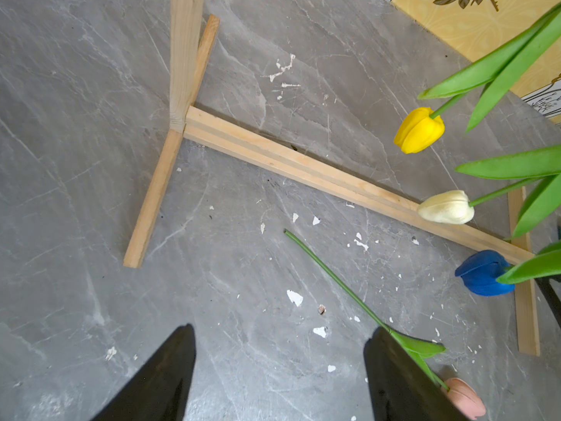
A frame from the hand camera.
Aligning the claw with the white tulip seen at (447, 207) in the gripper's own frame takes 0.187 m to the right and 0.050 m down.
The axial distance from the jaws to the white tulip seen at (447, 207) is 0.182 m.
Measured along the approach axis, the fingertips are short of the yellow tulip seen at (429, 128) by 0.208 m.
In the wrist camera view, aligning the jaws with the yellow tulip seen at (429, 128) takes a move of 0.161 m to the right and 0.023 m up.
